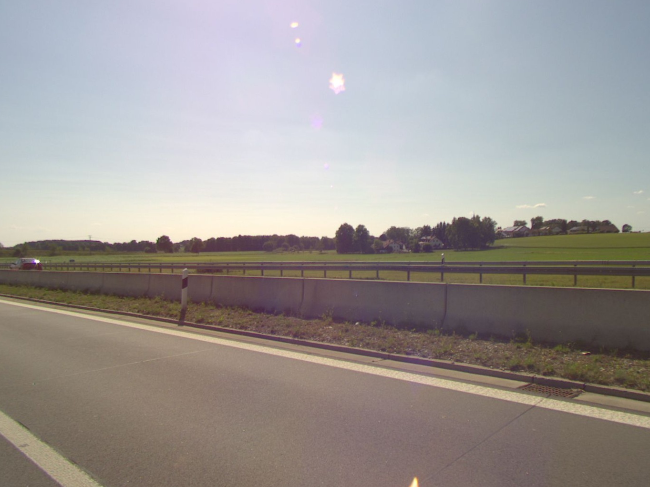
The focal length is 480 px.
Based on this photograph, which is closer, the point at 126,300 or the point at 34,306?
the point at 126,300

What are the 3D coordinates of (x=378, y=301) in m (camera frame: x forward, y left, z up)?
(8.94, -1.03, -1.07)

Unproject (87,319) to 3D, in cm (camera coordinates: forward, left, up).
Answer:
(1202, 587, -184)

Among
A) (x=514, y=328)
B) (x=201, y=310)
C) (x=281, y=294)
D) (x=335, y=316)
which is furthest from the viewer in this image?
(x=201, y=310)

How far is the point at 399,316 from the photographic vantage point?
335 inches

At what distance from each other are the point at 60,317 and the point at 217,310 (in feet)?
14.8

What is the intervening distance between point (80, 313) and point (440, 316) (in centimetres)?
1068

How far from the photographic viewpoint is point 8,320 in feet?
39.6

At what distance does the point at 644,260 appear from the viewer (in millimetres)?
16306

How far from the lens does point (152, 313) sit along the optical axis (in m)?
12.4

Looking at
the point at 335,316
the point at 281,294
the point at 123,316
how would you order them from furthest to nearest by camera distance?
the point at 123,316, the point at 281,294, the point at 335,316

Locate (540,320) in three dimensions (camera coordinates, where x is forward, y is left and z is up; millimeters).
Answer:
(6870, -3168, -1103)

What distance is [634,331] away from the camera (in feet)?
19.7

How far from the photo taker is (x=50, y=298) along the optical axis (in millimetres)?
18271

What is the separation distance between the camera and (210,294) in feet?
41.8

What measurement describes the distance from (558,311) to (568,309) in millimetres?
149

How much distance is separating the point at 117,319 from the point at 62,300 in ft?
21.6

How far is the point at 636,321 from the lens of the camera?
19.9 feet

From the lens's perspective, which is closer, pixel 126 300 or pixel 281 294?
pixel 281 294

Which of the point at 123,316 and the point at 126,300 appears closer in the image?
the point at 123,316

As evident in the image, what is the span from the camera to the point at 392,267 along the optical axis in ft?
79.5

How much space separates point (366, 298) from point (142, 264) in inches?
1535

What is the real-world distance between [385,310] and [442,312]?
121 centimetres
